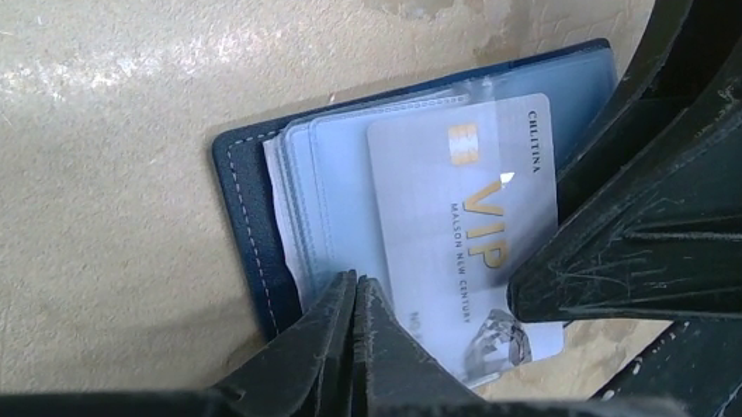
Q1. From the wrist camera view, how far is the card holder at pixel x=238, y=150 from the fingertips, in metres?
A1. 0.047

